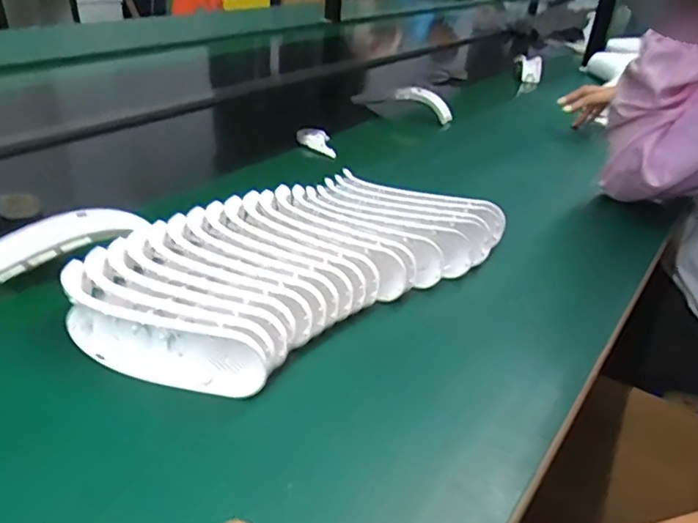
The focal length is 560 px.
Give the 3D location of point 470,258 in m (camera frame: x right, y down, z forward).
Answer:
(0.123, -0.003, 0.562)

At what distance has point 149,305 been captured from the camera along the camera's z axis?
0.420m

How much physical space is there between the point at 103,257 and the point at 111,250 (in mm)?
13

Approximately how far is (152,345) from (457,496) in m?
0.248

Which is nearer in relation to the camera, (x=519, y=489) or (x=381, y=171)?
(x=519, y=489)

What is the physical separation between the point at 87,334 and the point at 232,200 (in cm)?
20.8

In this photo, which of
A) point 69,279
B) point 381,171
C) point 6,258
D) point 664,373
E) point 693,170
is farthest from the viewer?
point 381,171

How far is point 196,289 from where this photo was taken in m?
0.443

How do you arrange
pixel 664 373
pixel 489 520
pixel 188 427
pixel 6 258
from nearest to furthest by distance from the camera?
pixel 489 520
pixel 188 427
pixel 6 258
pixel 664 373

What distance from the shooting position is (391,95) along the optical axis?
102.8cm

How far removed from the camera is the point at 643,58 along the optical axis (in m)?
0.638

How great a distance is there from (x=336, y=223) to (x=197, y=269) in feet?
0.478

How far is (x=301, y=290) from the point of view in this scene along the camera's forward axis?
445mm

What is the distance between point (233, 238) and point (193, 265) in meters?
0.055

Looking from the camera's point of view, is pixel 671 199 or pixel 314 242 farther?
pixel 671 199

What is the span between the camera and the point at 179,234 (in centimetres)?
51.1

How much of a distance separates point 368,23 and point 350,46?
19.3 cm

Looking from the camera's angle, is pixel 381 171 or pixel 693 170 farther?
pixel 381 171

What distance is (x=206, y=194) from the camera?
4.614 feet

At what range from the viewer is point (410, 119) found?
1.094 meters

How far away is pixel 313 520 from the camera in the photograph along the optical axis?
34.7 centimetres

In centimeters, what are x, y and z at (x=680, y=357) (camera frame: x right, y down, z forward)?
(50.9, 14.7, 85.3)

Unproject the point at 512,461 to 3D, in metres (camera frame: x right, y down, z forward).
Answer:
(0.112, 0.138, 0.382)
